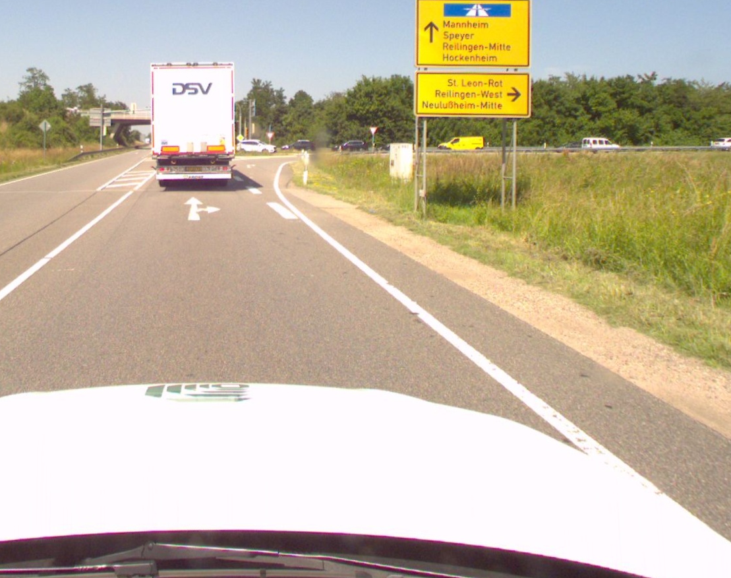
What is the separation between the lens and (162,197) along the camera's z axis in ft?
54.9

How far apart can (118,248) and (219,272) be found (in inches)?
88.4

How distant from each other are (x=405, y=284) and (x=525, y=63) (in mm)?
8063

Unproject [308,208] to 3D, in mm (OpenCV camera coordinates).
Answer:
(-1273, -1701, 14432)

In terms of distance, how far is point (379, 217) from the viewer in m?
13.7

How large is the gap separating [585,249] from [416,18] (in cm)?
588

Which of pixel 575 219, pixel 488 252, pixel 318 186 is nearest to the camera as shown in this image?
pixel 488 252

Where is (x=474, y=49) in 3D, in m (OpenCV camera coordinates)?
(2.15, -4.70, 13.16)

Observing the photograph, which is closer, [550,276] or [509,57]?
[550,276]

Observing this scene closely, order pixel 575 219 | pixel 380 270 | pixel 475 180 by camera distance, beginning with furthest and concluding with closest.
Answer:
pixel 475 180, pixel 575 219, pixel 380 270

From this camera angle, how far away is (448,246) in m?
10.4

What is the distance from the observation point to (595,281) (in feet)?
27.0

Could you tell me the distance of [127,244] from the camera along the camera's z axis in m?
9.22

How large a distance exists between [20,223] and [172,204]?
4328mm

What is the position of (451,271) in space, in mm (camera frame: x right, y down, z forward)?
(960, -249, 8587)

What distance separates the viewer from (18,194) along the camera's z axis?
57.2 feet

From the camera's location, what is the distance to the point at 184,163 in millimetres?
20288

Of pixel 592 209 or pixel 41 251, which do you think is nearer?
pixel 41 251

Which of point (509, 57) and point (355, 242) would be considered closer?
point (355, 242)

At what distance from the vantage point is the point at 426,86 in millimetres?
13104

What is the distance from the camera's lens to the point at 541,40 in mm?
13135

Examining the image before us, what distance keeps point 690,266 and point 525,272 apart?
5.54 ft

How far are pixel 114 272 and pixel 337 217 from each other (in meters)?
7.15
